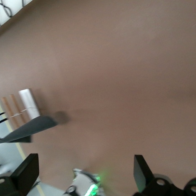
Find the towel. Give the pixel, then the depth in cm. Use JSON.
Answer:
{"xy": [32, 128], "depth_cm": 80.5}

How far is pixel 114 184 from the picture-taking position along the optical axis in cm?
85.9

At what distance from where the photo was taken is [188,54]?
455 millimetres

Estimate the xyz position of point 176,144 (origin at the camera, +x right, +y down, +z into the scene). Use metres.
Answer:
(0.281, 0.167, 0.577)

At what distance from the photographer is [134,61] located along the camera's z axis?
550 millimetres

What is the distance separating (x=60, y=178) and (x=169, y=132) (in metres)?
0.929

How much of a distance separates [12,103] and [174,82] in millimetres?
1031

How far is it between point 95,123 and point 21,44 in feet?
1.859

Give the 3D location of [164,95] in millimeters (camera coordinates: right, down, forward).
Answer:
(222, -10, 535)

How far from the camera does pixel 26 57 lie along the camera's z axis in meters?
0.870

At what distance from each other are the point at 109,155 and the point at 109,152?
0.85 inches

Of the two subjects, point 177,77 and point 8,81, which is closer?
point 177,77

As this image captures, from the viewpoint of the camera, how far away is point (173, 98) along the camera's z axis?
20.64 inches

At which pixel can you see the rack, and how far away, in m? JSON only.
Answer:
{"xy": [26, 104], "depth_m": 1.018}

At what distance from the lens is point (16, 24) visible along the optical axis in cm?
81.6

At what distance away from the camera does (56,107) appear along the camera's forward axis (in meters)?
0.884

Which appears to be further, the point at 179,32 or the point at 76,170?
the point at 76,170

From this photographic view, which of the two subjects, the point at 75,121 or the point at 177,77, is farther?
the point at 75,121

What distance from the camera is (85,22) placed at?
0.597 m
